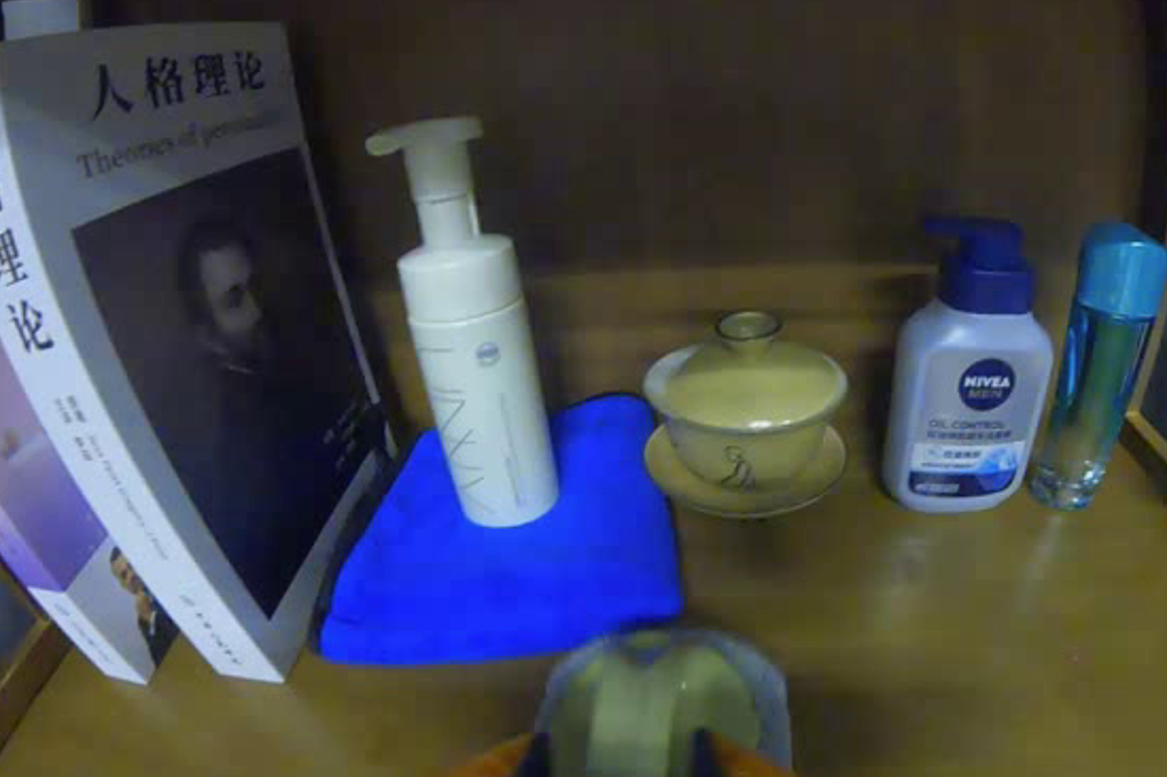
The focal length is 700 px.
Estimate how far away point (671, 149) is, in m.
0.272
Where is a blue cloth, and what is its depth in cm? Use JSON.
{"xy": [455, 589], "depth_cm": 23.5}
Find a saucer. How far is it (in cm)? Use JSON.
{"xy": [737, 504], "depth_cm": 27.6}
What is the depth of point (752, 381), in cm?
25.8
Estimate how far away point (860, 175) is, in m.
0.271
